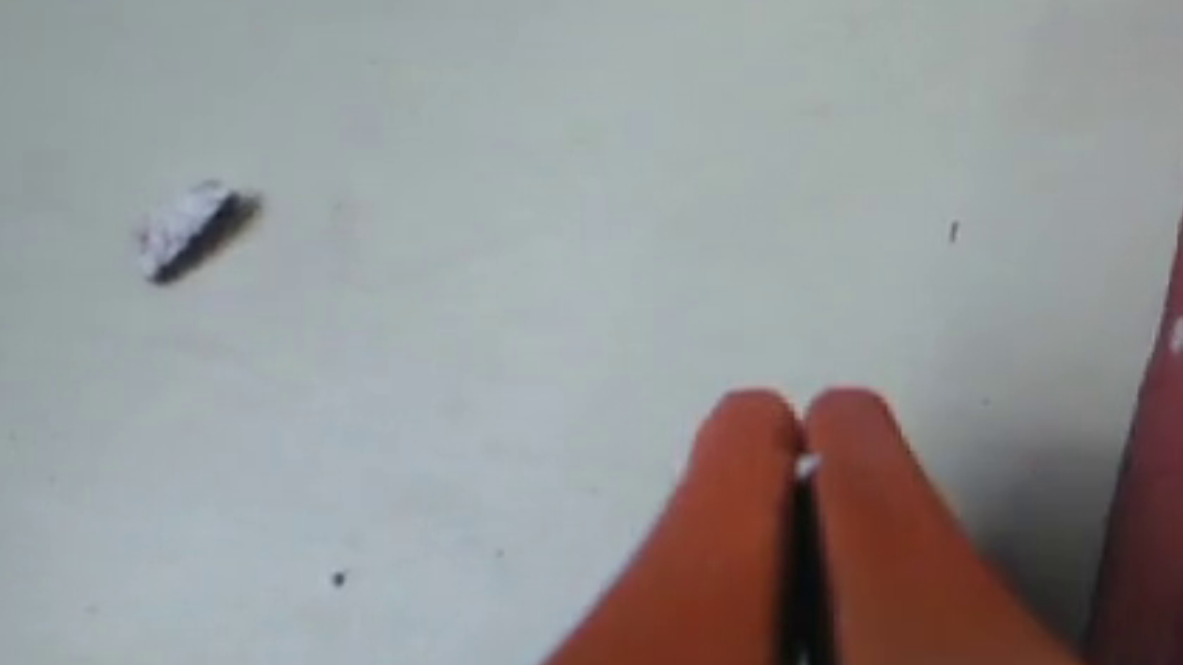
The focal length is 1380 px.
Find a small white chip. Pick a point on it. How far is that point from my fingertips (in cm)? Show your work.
Where the fingertips would meet: pixel (802, 502), depth ≈ 12.0 cm
Small white chip: pixel (184, 232), depth ≈ 17.9 cm
Ahead = object depth - fingertip depth = 17.9 - 12.0 = 5.9 cm
Right of the fingertips ≈ -7.8 cm
Down from the fingertips ≈ -1.9 cm
Straight-line distance = sqrt(ahead^2 + right^2 + down^2) = sqrt(5.9^2 + (-7.8)^2 + (-1.9)^2) = 10.0 cm
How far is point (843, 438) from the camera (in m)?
0.104
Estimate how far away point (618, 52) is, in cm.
18.4
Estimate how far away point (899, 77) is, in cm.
17.9
